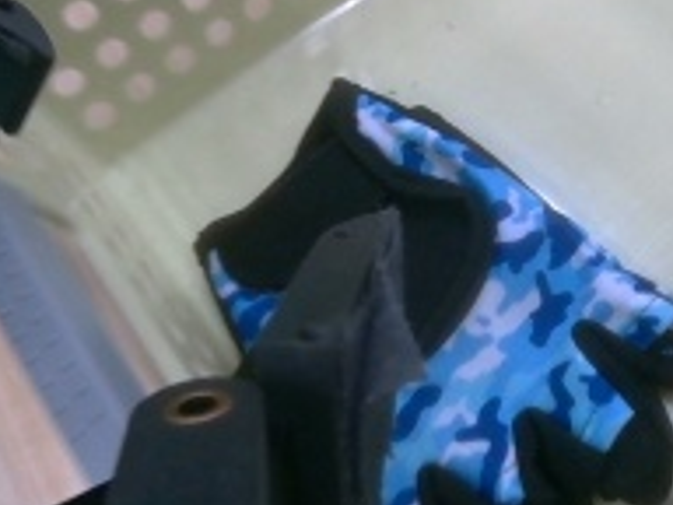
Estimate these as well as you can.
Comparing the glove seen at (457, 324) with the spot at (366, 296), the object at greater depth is the glove seen at (457, 324).
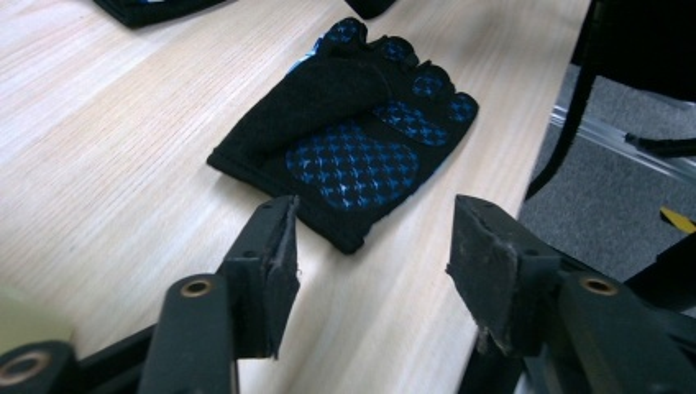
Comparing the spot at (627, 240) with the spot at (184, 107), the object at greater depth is the spot at (627, 240).
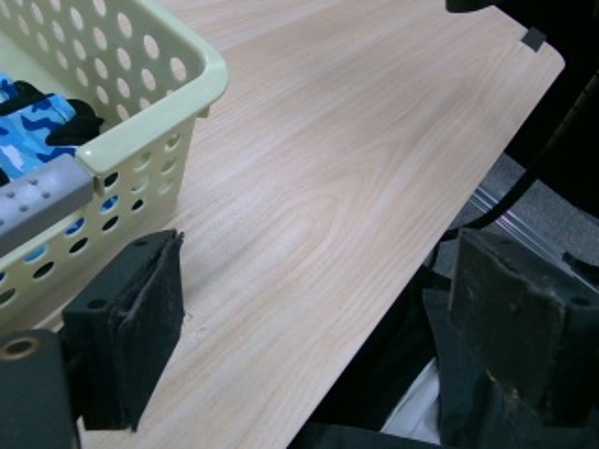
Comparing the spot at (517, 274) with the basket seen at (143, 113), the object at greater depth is the basket seen at (143, 113).
